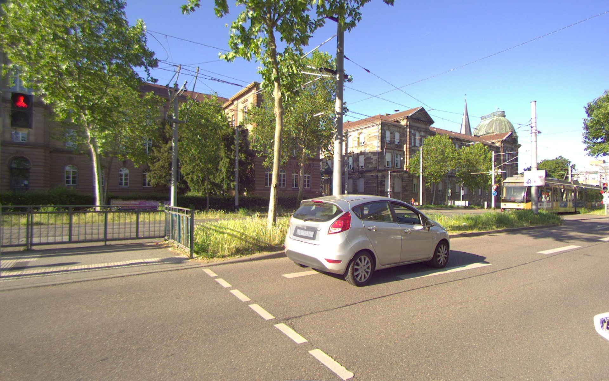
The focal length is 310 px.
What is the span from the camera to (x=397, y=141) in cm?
6211

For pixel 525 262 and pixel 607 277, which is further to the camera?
pixel 525 262

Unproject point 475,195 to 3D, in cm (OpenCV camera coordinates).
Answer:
(4241, 72, 7866)

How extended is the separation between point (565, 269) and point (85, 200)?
93.0ft

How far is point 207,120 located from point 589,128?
38963 millimetres

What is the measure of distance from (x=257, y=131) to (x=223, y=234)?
94.6ft

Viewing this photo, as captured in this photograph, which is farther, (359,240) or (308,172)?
(308,172)

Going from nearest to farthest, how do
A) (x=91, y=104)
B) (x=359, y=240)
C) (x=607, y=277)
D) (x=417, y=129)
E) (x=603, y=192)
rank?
(x=359, y=240), (x=607, y=277), (x=91, y=104), (x=603, y=192), (x=417, y=129)

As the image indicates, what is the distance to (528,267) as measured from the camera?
22.0ft

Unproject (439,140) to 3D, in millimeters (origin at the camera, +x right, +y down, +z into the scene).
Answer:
(23558, -8983, 55666)

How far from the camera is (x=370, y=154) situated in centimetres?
6036

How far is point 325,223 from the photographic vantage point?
15.7 feet

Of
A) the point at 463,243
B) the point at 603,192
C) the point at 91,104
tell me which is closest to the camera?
the point at 463,243

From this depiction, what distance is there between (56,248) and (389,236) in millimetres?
7511

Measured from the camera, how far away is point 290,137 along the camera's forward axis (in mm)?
35817

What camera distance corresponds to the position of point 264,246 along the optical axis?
7559 mm

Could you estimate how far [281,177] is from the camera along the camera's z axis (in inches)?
1799

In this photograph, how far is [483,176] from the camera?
202 feet

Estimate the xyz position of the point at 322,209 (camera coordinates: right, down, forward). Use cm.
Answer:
(23, 25, 474)

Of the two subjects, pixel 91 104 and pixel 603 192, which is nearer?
pixel 91 104

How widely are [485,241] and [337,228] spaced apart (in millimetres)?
7707

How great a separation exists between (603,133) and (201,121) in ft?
133

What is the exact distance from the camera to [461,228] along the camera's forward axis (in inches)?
514
